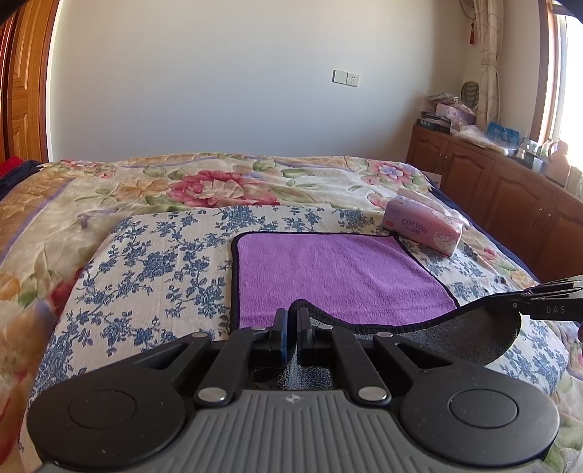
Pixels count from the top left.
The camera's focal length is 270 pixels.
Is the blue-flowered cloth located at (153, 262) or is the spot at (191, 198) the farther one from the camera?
spot at (191, 198)
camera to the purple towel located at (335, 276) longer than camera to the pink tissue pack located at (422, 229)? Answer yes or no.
no
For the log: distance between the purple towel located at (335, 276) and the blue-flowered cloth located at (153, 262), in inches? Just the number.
9.4
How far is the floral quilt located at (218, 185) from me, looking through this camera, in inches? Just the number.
25.6
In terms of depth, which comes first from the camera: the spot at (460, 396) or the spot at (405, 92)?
spot at (460, 396)
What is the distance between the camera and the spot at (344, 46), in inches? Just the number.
50.4
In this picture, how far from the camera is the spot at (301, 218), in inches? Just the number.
19.5
